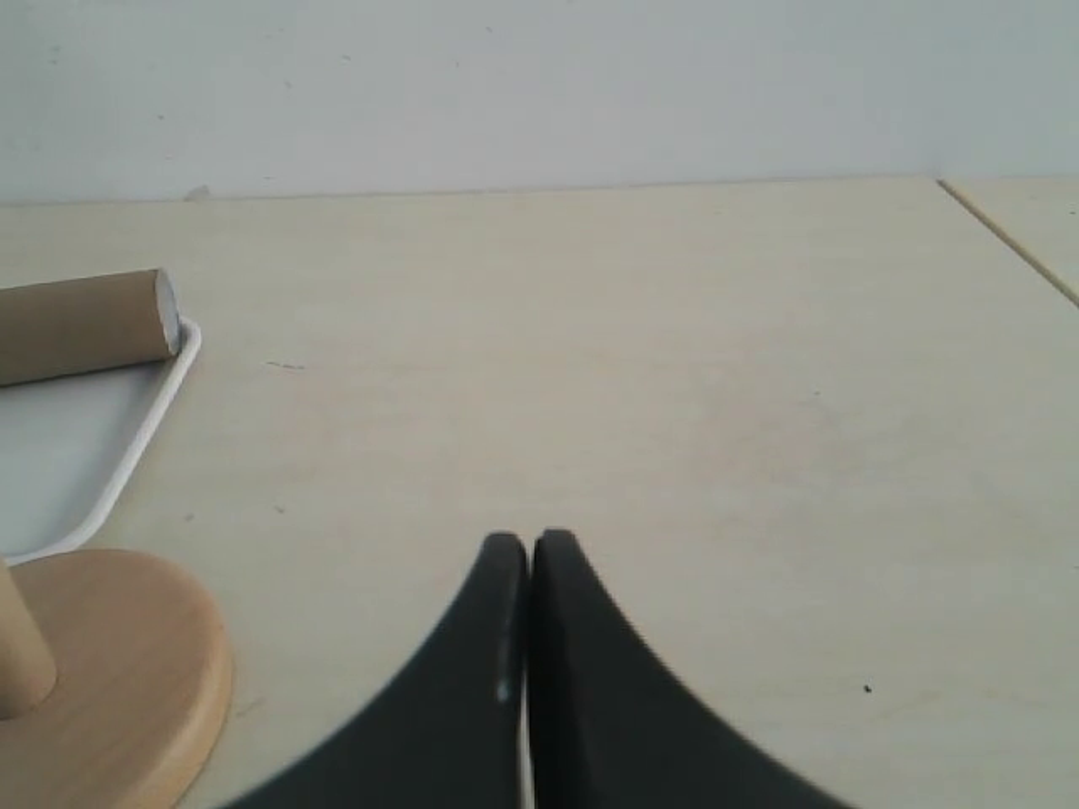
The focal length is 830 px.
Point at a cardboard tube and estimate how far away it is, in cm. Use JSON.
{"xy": [107, 321], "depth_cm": 43.7}
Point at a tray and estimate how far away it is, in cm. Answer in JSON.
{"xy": [76, 433], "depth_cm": 41.6}
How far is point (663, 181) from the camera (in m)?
0.662
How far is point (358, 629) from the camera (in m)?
0.315
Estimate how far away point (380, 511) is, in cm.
36.6
